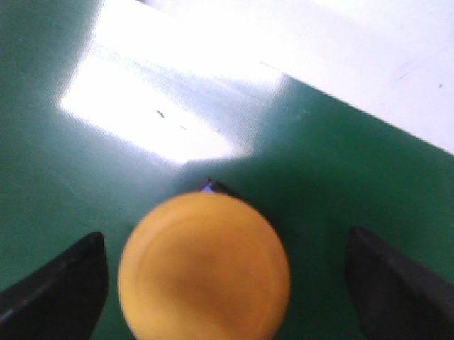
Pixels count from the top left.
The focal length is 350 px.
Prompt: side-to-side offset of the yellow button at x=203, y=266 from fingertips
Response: 0.8 centimetres to the left.

